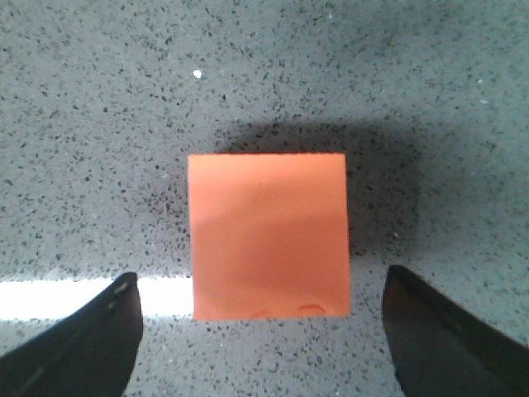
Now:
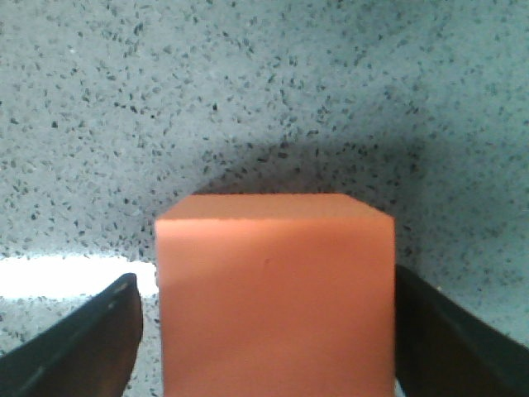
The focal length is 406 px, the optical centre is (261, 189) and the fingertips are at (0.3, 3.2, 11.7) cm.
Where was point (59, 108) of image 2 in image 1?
[109, 98]
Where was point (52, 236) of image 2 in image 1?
[101, 194]
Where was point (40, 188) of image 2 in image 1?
[93, 157]
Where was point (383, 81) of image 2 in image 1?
[348, 77]
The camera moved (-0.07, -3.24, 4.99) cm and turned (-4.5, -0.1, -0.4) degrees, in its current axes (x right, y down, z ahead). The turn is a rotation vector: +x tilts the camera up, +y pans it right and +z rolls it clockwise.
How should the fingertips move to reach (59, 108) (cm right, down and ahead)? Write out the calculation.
Match in image 1: (109, 98)
Lens distortion: small
With the camera's turn undone = (109, 98) rotated by (4.5, 0.1, 0.4) degrees = (107, 63)
Disparity in x = 107 - 59 = 48 px
Pixels from centre = 107 - 261 = -154 px
Depth = (focal length * move right - pixels from centre * move ahead) / disparity = (406 * (-0.07) - (-154) * 4.99) / 48 = (-28.42 - (-768.46)) / 48 = 740.04 / 48 = 15.4 cm
Right of the camera = (x - centre x) * depth / focal length = (59 - 261) * 15.4 / 406 = -7.7 cm
Down from the camera = (y - centre y) * depth / focal length = (108 - 189) * 15.4 / 406 = -3.1 cm
Offset = (right, down, depth) - fingertips = (-7.7, -3.1, 15.4) - (0.3, 3.2, 11.7) = (-8.0, -6.3, 3.7) cm
Between the fingers? no
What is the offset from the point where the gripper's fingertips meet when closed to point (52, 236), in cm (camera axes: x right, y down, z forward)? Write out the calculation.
Match in image 1: (101, 194)
Lens distortion: small
With the camera's turn undone = (101, 194) rotated by (4.5, 0.1, 0.4) degrees = (102, 161)
Disparity in y = 161 - 236 = -75 px
Pixels from centre = 161 - 189 = -28 px
Depth = (focal length * move down - pixels from centre * move ahead) / disparity = (406 * (-3.24) - (-28) * 4.99) / (-75) = (-1315.44 - (-139.72)) / (-75) = -1175.72 / (-75) = 15.7 cm
Right of the camera = (x - centre x) * depth / focal length = (52 - 261) * 15.7 / 406 = -8.1 cm
Down from the camera = (y - centre y) * depth / focal length = (236 - 189) * 15.7 / 406 = 1.8 cm
Offset = (right, down, depth) - fingertips = (-8.1, 1.8, 15.7) - (0.3, 3.2, 11.7) = (-8.4, -1.4, 4.0) cm
Between the fingers? no
